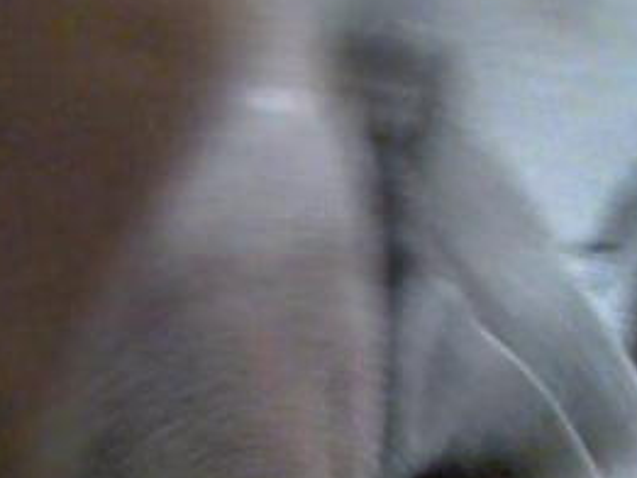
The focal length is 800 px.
### Tell me the distance between the camera and point [355, 152].
A) 96mm
B) 159mm
C) 262mm
B

### If I drew a straight line from point [391, 81] to point [469, 225], how long would it be?
A) 39mm
B) 20mm
A

### What's the depth of point [391, 81] in this frame?
A) 156mm
B) 83mm
A

### How far back from the lens is point [342, 57]?
A) 275mm
B) 149mm
B

### Looking at this photo, what's the depth of point [140, 57]?
A) 133mm
B) 360mm
C) 591mm
D) 219mm
A

